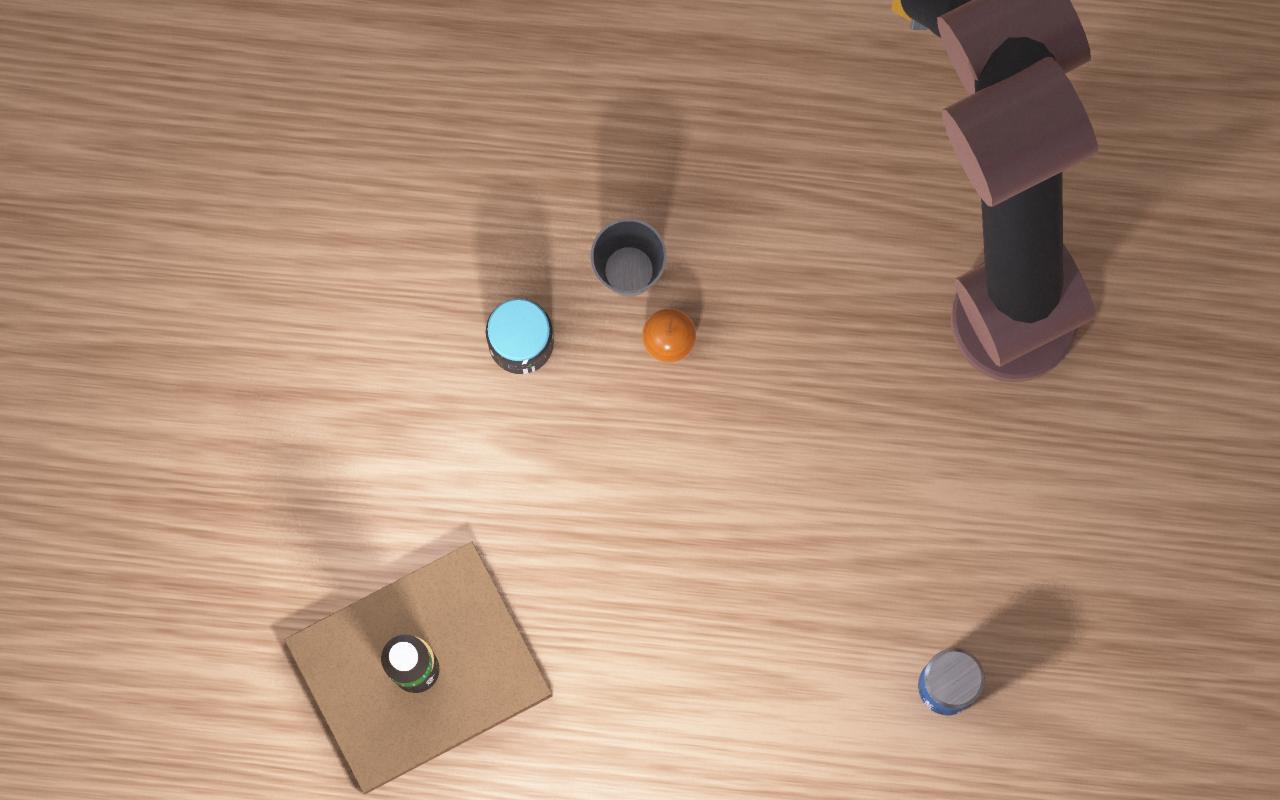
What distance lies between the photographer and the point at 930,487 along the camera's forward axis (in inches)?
196.85

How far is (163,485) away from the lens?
196.95 inches

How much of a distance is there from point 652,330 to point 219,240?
1.658ft

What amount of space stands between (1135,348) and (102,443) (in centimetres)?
116.9

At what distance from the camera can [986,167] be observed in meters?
4.344

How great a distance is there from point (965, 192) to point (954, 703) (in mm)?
600

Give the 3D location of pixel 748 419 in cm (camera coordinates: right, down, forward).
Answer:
(12.2, 2.2, 501.1)

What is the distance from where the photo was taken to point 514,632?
194.76 inches

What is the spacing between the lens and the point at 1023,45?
4413 millimetres

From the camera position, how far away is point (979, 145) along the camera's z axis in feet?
14.243

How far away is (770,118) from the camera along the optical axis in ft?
16.592

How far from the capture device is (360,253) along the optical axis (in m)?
5.038

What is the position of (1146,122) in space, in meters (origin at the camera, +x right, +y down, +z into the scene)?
(0.575, -0.315, 5.056)

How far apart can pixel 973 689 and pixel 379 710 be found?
25.93 inches
